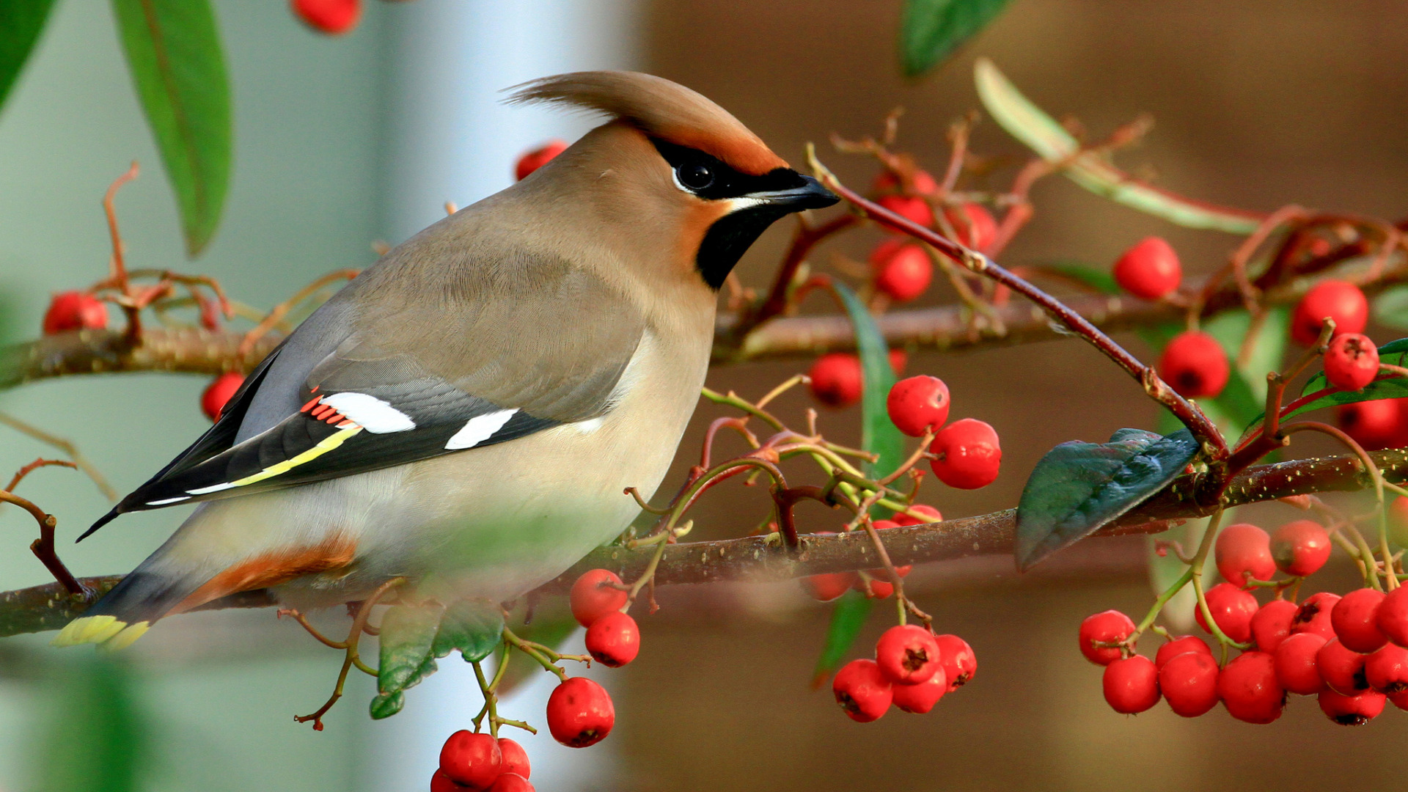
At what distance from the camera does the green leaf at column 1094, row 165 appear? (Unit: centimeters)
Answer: 45.0 cm
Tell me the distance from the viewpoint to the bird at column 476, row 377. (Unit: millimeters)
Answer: 359 mm
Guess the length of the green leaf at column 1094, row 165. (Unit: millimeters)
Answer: 70 mm
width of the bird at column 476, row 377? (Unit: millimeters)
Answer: 66 mm
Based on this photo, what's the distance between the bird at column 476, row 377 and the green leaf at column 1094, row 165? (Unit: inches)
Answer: 6.6 in
